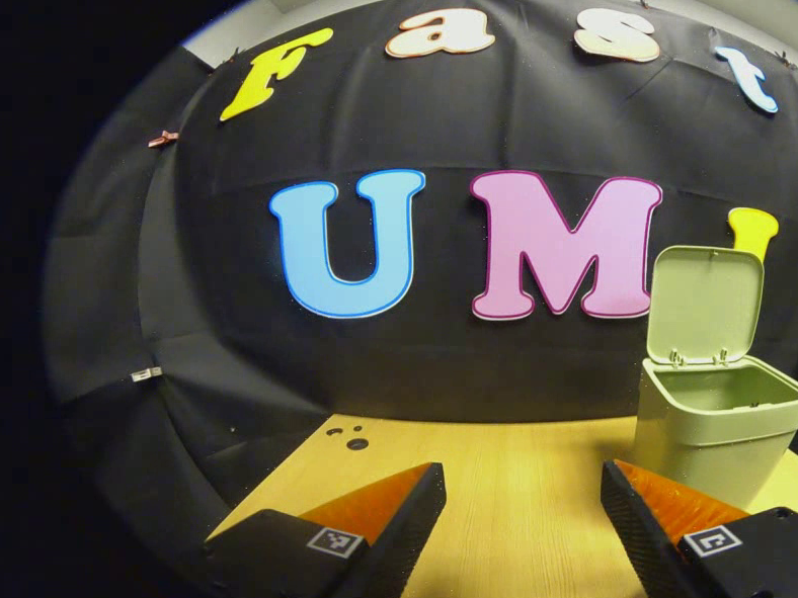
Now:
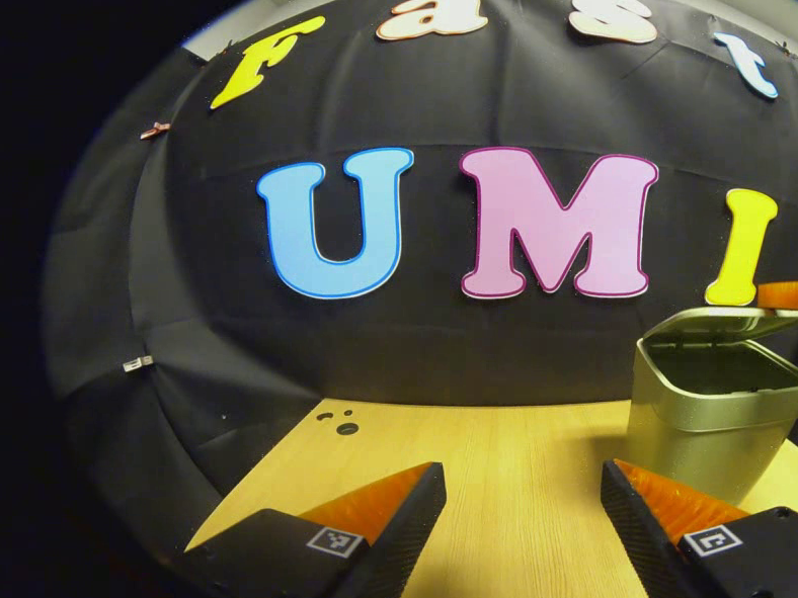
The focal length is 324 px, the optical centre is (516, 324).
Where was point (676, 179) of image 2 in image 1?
[680, 200]
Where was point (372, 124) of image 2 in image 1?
[383, 145]
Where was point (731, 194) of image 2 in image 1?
[733, 213]
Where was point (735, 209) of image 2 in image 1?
[737, 228]
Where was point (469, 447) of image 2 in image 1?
[478, 462]
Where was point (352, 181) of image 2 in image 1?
[365, 202]
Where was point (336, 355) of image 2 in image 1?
[347, 372]
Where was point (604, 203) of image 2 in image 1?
[610, 227]
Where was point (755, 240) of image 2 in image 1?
[757, 258]
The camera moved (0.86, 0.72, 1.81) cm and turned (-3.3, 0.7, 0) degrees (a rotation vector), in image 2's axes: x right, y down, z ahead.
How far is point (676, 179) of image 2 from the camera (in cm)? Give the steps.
Same point in image 1: (680, 200)
Lens distortion: too large to triangulate
Estimated depth ≈ 53.4 cm
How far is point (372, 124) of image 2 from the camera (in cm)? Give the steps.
Same point in image 1: (383, 145)
Lens distortion: too large to triangulate
Estimated depth ≈ 43.2 cm
